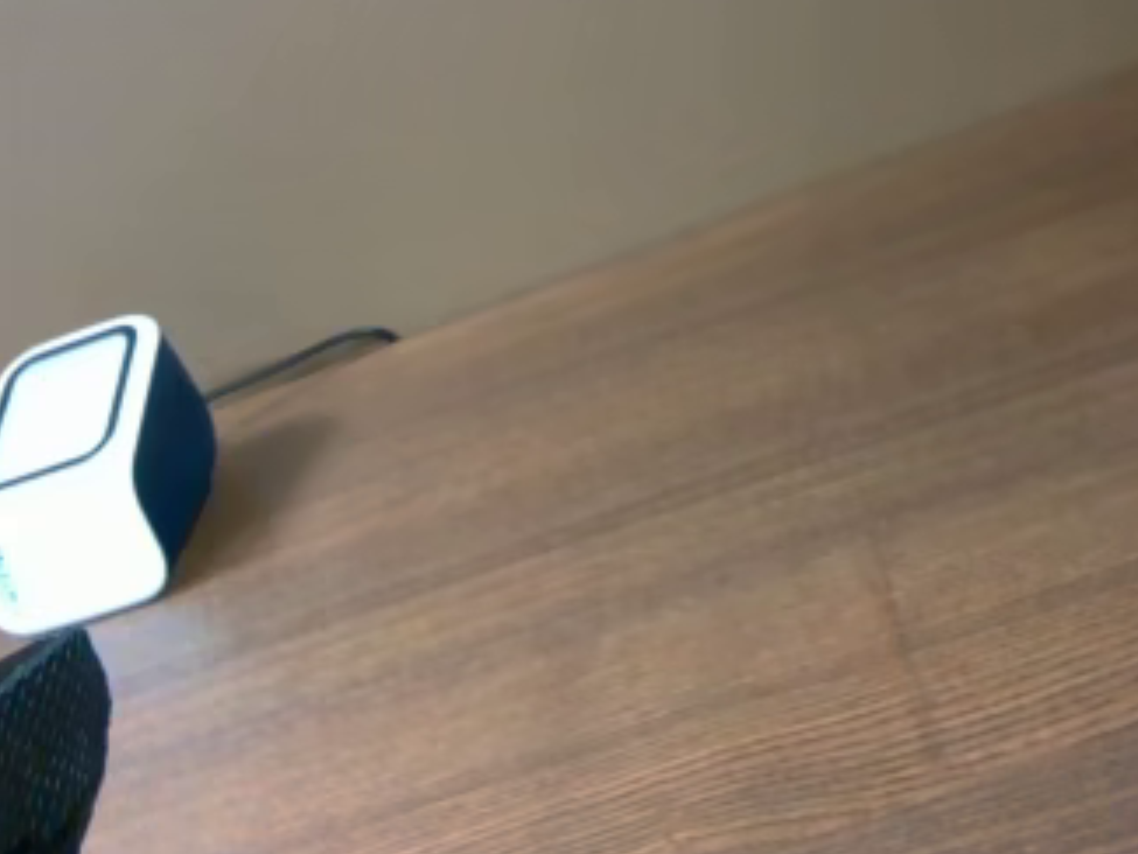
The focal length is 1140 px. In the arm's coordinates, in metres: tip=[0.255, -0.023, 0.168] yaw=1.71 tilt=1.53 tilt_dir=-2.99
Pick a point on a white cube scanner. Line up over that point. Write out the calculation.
White cube scanner: at (82, 495)
Going straight down, the gripper lands: below the image
Offset right in the image ≈ -0.294 m
Offset up in the image ≈ 0.308 m
Image right, in the arm's axes = (cos(yaw), sin(yaw)) = (cos(1.71), sin(1.71)) = (-0.139, 0.990)
Image up, in the arm's axes = (-sin(yaw), cos(yaw)) = (-0.990, -0.139)
Move = offset right × image right + offset up × image up = -0.294 × (-0.139, 0.990) + 0.308 × (-0.990, -0.139) = (-0.264, -0.334) m
New position = tip + move = (0.255, -0.023) + (-0.264, -0.334) = (-0.009, -0.357) m
Length of the move = √((-0.264)² + (-0.334)²) = 0.426 m
Lined up before the move (within 0.02 m)? 0.426 ≥ 0.02, so no
